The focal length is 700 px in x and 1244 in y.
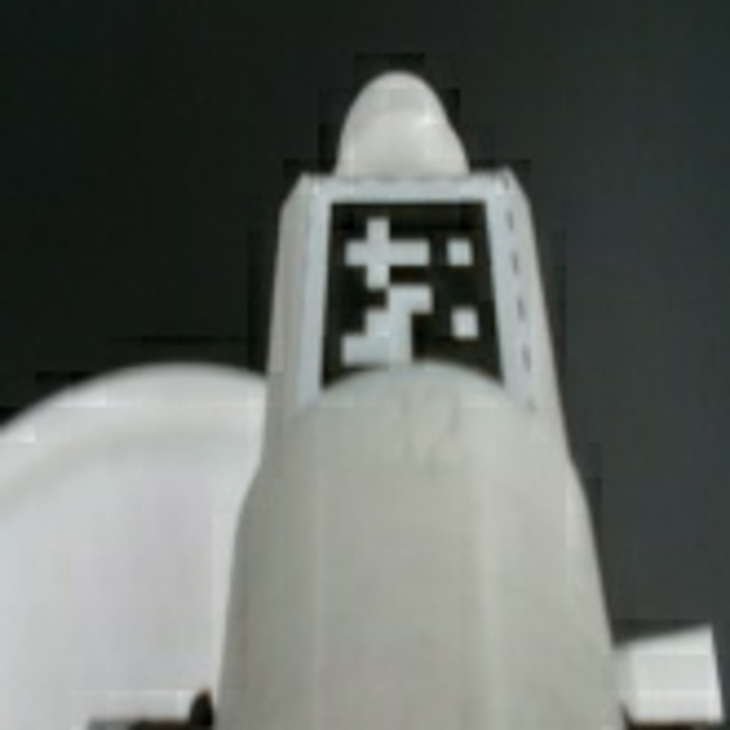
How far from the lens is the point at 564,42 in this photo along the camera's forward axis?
8.75 inches

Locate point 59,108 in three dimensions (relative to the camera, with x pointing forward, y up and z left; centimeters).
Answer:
(19.9, 4.1, 8.6)

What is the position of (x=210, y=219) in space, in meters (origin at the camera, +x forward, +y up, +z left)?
(0.198, 0.023, 0.044)

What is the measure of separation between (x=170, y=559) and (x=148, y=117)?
7.4 cm

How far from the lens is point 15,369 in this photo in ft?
0.614

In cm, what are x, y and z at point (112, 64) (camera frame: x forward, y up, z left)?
(20.3, 4.9, 7.3)

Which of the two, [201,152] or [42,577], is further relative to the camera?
[201,152]

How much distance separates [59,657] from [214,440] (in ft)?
0.153

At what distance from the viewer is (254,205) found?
0.657ft

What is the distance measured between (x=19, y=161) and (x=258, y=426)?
8.4 centimetres

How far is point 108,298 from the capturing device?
7.54 inches

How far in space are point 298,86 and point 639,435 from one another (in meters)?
0.115

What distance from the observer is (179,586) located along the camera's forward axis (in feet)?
0.571

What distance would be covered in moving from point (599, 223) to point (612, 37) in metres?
0.037

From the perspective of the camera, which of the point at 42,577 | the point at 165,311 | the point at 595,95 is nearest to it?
the point at 42,577

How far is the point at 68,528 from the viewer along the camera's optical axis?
0.567ft

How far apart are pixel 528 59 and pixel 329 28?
0.062 m

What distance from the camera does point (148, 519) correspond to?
6.92 inches

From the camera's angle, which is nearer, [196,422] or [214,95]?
[196,422]

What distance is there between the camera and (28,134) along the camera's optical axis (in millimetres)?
197

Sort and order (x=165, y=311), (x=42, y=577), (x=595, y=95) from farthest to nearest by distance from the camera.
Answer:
(x=595, y=95)
(x=165, y=311)
(x=42, y=577)

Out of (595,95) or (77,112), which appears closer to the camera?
(77,112)

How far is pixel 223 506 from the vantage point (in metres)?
0.179
